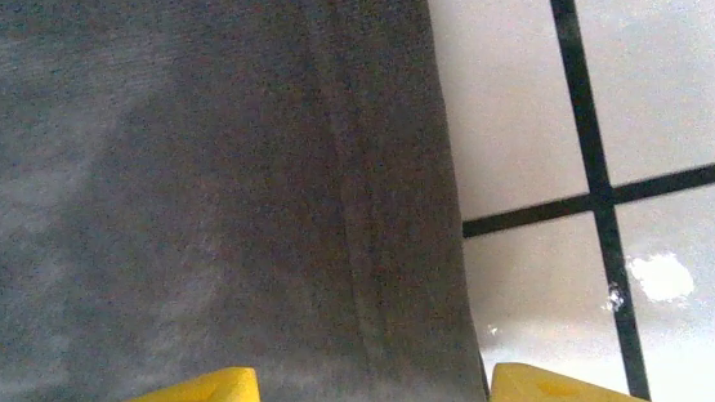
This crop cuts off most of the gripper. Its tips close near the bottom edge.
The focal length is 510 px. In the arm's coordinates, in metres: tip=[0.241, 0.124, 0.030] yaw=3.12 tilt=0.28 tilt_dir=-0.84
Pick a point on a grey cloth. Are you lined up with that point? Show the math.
Grey cloth: pixel (201, 160)
Going straight down, the gripper lands at: (388, 343)
Offset right in the image ~ -0.039 m
Offset up in the image ~ 0.039 m
Image right, in the arm's axes = (cos(yaw), sin(yaw)) = (cos(3.12), sin(3.12)) = (-1.000, 0.022)
Image up, in the arm's axes = (-sin(yaw), cos(yaw)) = (-0.022, -1.000)
Move = offset right * image right + offset up * image up = -0.039 * (-1.000, 0.022) + 0.039 * (-0.022, -1.000) = (0.038, -0.040) m
Goal = tip + move = (0.241, 0.124) + (0.038, -0.040) = (0.279, 0.084) m
Length of the move = sqrt(0.038**2 + (-0.040)**2) = 0.055 m
Lined up (within 0.02 m)? 0.055 >= 0.02, so no
